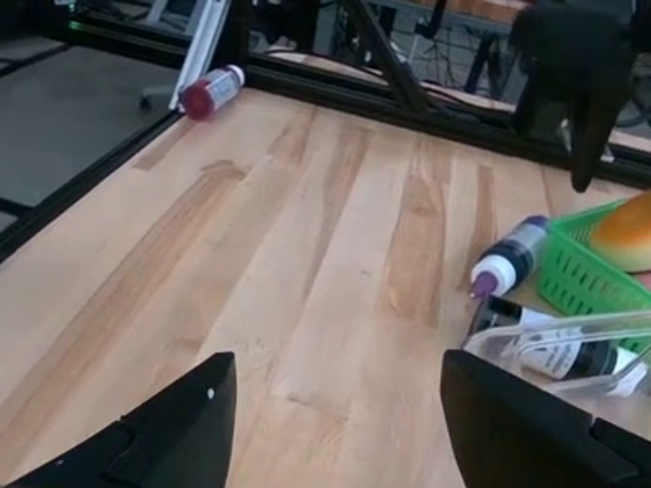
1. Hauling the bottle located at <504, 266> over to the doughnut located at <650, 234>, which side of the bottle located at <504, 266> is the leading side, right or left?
right
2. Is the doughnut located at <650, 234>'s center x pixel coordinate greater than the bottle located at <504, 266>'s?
yes
